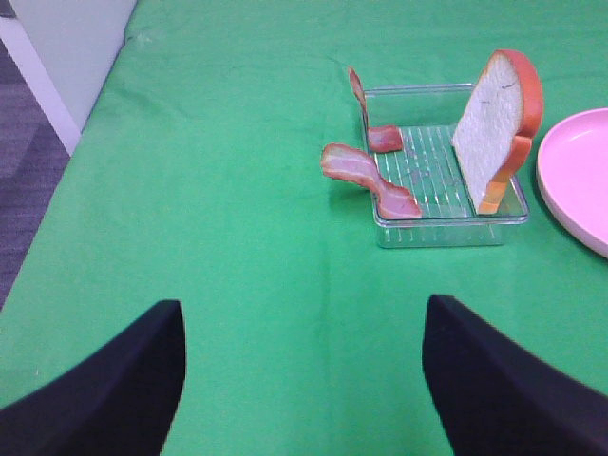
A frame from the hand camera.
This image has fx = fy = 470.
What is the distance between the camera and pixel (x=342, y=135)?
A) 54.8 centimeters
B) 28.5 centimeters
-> A) 54.8 centimeters
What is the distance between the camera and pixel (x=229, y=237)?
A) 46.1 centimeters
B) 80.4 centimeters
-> A) 46.1 centimeters
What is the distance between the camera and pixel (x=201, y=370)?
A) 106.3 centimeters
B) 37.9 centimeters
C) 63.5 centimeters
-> B) 37.9 centimeters
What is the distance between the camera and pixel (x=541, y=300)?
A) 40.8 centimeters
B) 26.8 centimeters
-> A) 40.8 centimeters
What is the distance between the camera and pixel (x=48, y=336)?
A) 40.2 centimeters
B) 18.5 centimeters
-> A) 40.2 centimeters
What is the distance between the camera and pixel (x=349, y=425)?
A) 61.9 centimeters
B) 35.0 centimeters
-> B) 35.0 centimeters
